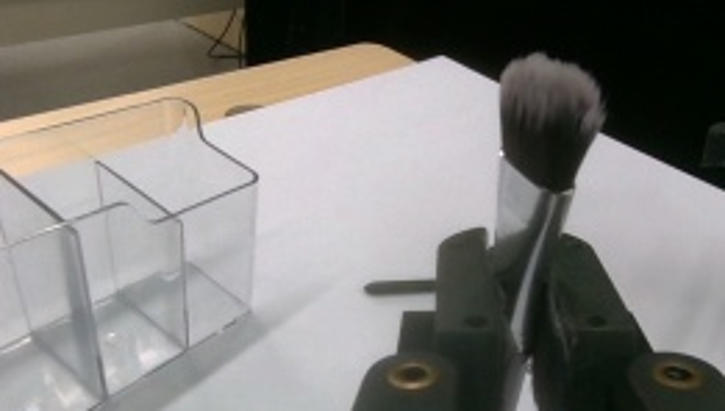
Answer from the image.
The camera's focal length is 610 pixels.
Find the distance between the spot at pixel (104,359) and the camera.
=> 26.3 cm.
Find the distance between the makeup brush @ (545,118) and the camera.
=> 7.6 cm.
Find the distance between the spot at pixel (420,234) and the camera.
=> 41.1 cm.
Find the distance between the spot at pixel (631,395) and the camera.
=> 6.4 cm.
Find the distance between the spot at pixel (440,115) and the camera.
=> 56.5 cm.
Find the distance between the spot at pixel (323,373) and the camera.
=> 30.4 cm.
